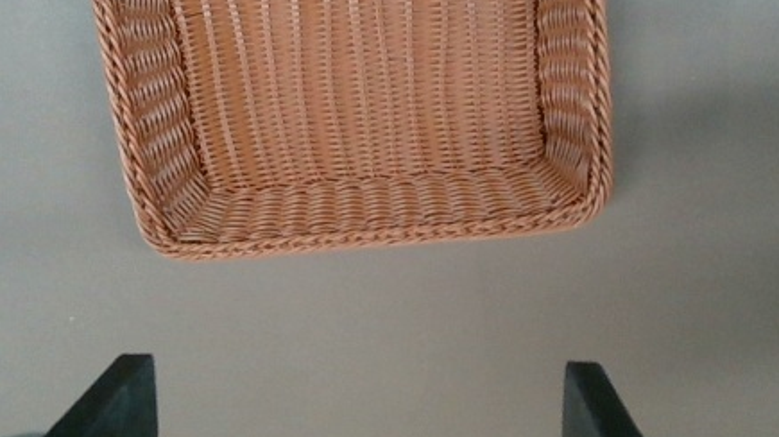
Q1. Which direction and how far sideways to align the fingertips with the brown wicker basket @ (x=341, y=67)? (Unit: centimetres) Just the number. Positive means right.
A1. -4.0

Q2. how far do the fingers have to go forward to get to the brown wicker basket @ (x=341, y=67)
(Unit: centimetres) Just the number.
A2. 38.1

